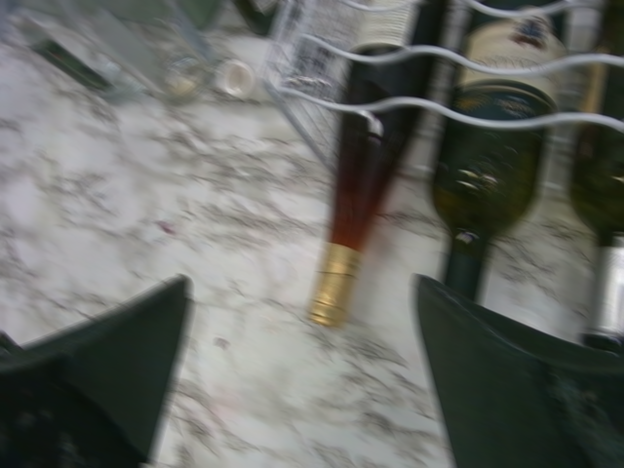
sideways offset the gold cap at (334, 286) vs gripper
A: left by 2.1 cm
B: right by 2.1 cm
B
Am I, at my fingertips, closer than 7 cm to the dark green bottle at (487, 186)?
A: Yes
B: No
B
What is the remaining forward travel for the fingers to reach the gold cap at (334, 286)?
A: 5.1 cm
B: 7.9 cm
B
